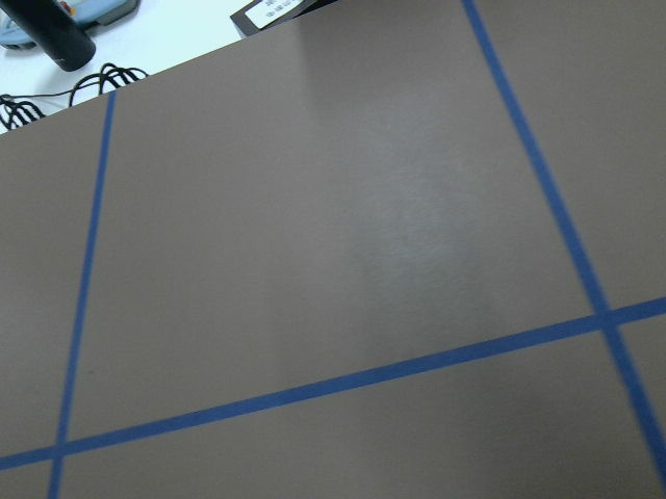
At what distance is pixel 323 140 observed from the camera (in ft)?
1.450

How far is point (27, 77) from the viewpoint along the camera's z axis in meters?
0.753

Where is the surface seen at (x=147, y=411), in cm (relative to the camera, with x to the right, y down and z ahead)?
(-13.8, 12.1, 35.7)

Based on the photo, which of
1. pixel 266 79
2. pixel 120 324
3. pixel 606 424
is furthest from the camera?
pixel 266 79

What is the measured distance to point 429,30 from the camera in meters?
0.480

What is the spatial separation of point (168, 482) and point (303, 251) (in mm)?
193

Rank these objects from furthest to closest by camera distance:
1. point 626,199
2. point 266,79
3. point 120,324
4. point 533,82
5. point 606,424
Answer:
point 266,79, point 533,82, point 120,324, point 626,199, point 606,424

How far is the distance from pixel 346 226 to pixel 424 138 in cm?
10.7

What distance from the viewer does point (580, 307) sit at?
32.9 cm

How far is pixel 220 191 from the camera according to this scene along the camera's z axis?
1.440 ft

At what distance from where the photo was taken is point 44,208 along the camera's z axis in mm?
474

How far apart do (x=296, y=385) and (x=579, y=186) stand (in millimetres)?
262

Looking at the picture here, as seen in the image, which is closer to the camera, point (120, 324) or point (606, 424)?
point (606, 424)

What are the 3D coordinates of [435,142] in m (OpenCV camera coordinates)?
(0.088, -0.091, 0.416)

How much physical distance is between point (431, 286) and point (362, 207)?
9.0 cm

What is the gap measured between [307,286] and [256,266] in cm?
4.9

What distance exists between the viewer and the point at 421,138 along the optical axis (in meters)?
0.421

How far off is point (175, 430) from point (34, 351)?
0.153 m

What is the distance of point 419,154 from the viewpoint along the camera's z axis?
414 mm

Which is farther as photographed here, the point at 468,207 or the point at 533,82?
the point at 533,82

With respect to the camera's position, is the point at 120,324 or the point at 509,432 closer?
the point at 509,432

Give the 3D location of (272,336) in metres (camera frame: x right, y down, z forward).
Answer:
(-0.046, 0.067, 0.364)

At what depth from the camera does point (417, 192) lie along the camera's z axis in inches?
15.62
